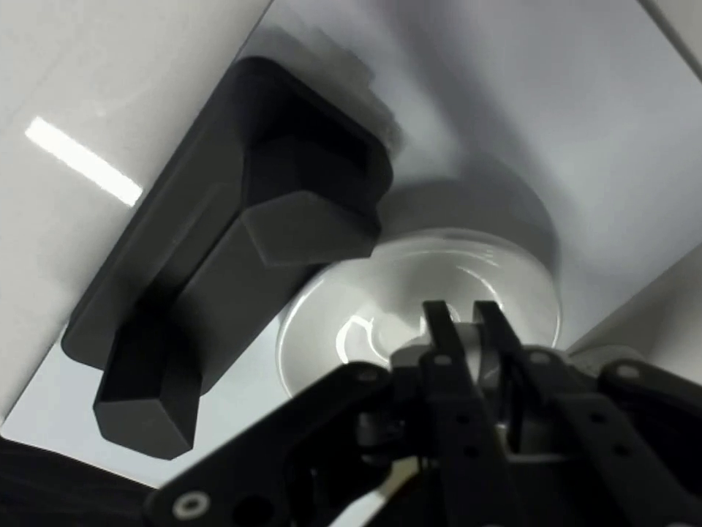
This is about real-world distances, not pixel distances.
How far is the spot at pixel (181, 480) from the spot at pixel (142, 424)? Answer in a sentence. The spot at pixel (142, 424) lies at a distance from the spot at pixel (181, 480) of about 103mm.
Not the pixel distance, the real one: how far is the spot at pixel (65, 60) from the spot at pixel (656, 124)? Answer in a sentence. The vector from the spot at pixel (65, 60) to the spot at pixel (656, 124) has a length of 194mm.
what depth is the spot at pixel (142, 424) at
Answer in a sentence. Measured from the camera, the spot at pixel (142, 424) is 182mm away.
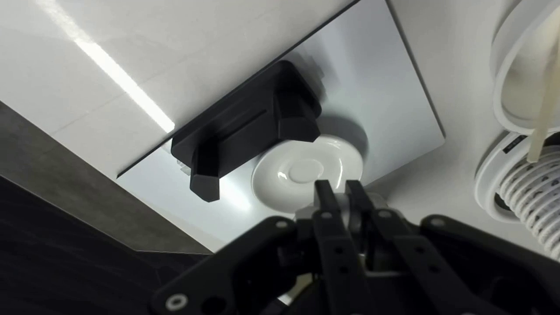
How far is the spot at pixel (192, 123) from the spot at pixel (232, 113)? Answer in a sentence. The spot at pixel (232, 113) lies at a distance from the spot at pixel (192, 123) of about 44mm.
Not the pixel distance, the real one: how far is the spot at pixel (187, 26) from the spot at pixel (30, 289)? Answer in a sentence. The vector from the spot at pixel (187, 26) to the spot at pixel (30, 289) has a length of 1659mm.
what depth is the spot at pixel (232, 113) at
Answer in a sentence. Measured from the camera, the spot at pixel (232, 113) is 270mm away.
